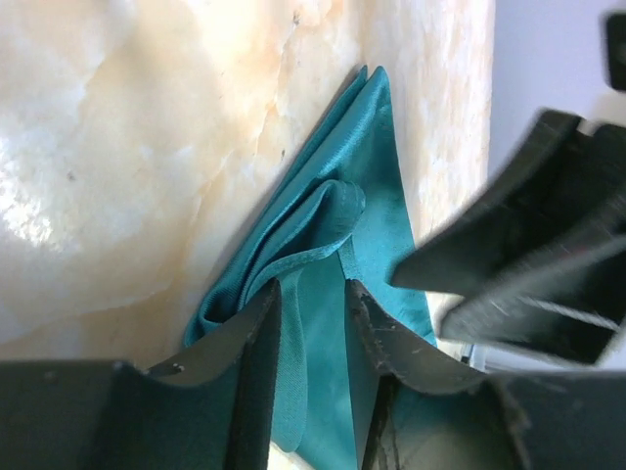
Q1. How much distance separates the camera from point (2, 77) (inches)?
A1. 2.9

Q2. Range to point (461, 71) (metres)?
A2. 0.383

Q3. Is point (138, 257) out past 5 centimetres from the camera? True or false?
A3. True.

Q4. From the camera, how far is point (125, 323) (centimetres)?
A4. 10.5

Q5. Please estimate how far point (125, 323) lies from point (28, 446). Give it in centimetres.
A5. 8.0

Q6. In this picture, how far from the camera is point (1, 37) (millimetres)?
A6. 74

